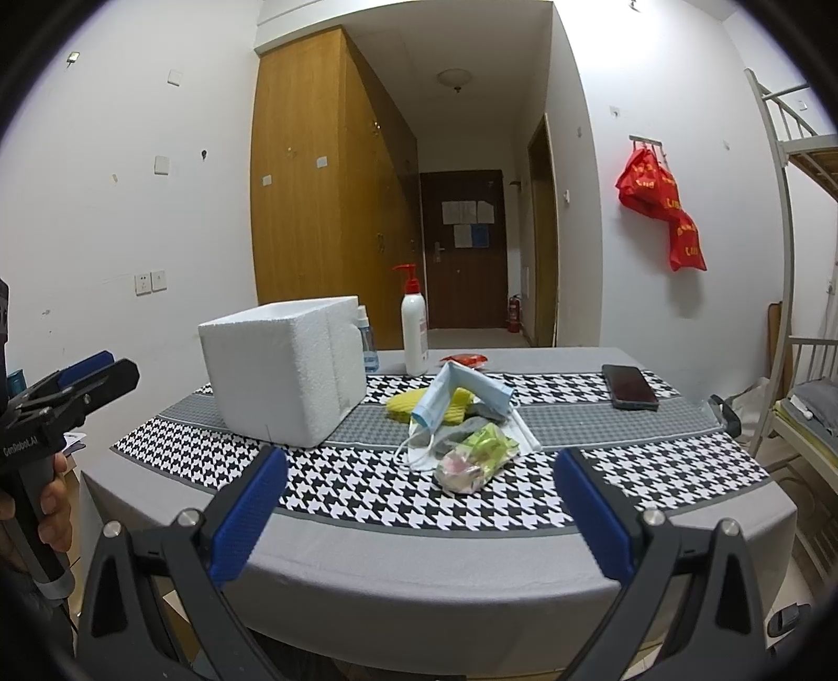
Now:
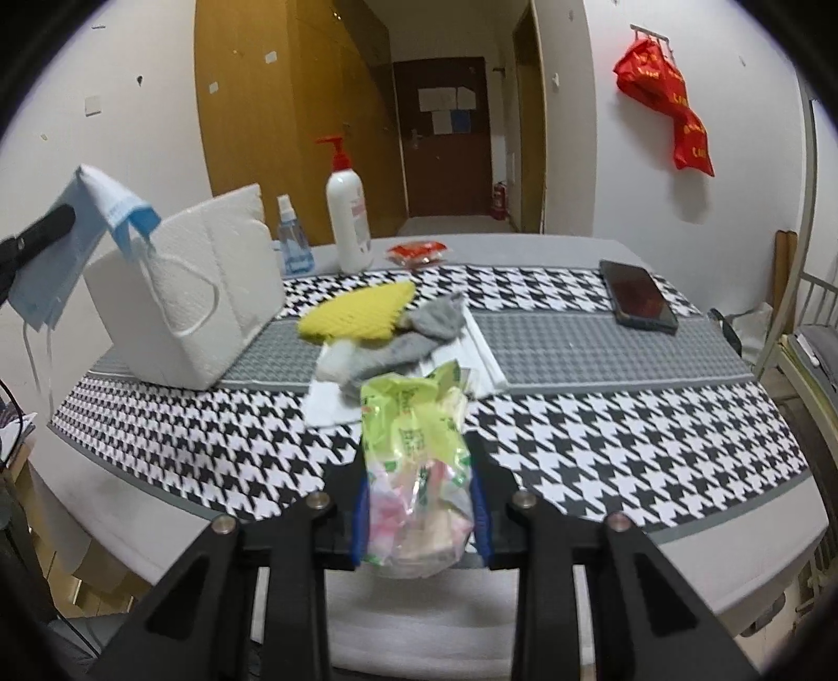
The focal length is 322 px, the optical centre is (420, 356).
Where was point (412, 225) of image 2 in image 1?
[434, 336]
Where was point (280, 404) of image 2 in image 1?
[385, 458]
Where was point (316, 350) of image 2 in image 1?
[404, 426]
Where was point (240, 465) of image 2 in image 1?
[361, 493]
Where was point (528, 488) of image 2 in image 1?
[561, 497]
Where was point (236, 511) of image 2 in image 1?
[364, 519]
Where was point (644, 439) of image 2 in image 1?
[632, 471]
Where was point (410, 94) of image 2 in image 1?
[435, 206]
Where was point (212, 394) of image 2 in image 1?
[321, 450]
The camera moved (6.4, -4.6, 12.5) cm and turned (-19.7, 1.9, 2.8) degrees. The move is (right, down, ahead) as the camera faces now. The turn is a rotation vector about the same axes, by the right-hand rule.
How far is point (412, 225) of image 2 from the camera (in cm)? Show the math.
Same point in image 1: (434, 336)
Lens distortion: small
With the camera's turn undone = (434, 336) rotated by (19.7, -1.9, -2.8) degrees = (420, 217)
Disparity in x = 420 - 412 = 8 px, too small to triangulate
Depth ≈ 344.6 cm
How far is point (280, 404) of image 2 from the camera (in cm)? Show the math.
Same point in image 1: (385, 458)
Lens distortion: too large to triangulate
Depth ≈ 24.0 cm
